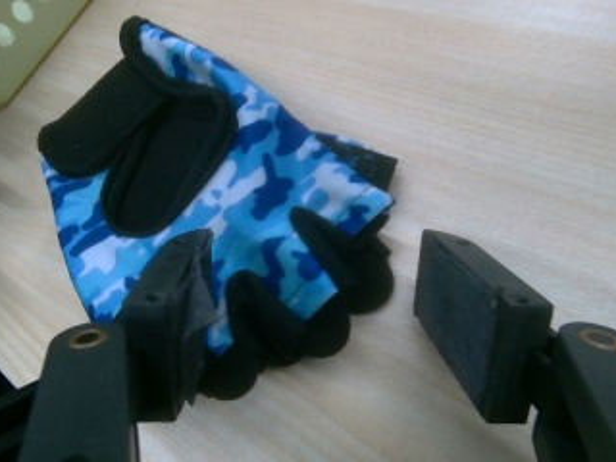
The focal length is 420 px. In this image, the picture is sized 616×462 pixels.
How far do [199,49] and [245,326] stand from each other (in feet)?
0.289

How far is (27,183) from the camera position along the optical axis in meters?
0.181

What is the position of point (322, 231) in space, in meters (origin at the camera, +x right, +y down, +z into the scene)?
(0.004, 0.000, 0.116)

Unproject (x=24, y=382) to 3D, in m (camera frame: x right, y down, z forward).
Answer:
(-0.102, 0.054, 0.142)

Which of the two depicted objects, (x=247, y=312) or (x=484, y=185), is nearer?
(x=247, y=312)

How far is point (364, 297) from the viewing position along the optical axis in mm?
122

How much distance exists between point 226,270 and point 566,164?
0.337ft

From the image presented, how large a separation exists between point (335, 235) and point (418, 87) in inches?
2.66

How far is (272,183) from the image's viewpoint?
120mm

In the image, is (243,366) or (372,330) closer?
(243,366)

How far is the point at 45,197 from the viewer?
17.5cm

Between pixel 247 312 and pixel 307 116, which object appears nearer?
pixel 247 312

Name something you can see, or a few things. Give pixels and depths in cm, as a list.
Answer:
- glove [220,203]: 12.0 cm

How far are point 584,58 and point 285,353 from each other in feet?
0.424

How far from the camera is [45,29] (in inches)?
8.07

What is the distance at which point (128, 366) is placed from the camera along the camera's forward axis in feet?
0.189

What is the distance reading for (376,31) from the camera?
0.532 feet

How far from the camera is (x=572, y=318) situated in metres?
0.112
